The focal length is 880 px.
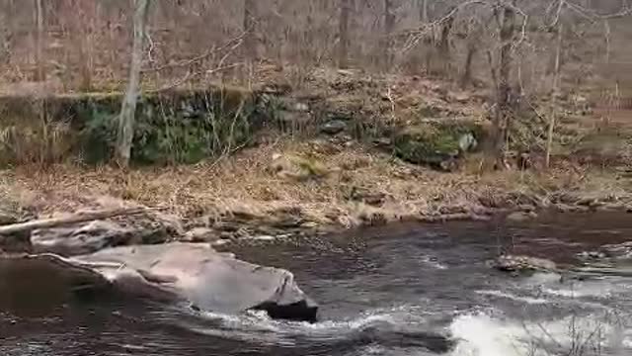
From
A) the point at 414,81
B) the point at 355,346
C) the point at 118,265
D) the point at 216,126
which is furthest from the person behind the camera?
the point at 414,81

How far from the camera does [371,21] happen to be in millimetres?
28812

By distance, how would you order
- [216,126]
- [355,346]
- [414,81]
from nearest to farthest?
[355,346]
[216,126]
[414,81]

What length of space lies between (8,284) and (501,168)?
13523 millimetres

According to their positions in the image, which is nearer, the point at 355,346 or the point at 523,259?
the point at 355,346

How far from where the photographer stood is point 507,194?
20.8m

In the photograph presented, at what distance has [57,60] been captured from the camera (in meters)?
21.4

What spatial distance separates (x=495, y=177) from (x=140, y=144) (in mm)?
8588

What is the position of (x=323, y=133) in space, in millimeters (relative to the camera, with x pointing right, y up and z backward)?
(190, 1130, -22719)

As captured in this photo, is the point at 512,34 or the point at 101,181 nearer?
the point at 101,181

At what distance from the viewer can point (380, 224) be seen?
60.4 ft

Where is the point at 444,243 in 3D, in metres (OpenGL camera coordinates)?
(2.43, -1.24, -16.67)

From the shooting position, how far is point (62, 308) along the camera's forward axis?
11562 mm

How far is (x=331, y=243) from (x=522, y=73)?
523 inches

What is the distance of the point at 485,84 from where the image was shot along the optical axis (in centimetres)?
2777

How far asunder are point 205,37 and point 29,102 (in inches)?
208

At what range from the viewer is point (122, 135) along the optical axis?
776 inches

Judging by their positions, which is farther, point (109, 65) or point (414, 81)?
point (414, 81)

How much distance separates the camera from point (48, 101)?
19.9m

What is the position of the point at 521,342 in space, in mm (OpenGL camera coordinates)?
(2381, -1902, -10219)

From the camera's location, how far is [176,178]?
19312mm

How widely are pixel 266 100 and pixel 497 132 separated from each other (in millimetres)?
6031

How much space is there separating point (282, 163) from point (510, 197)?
536 cm
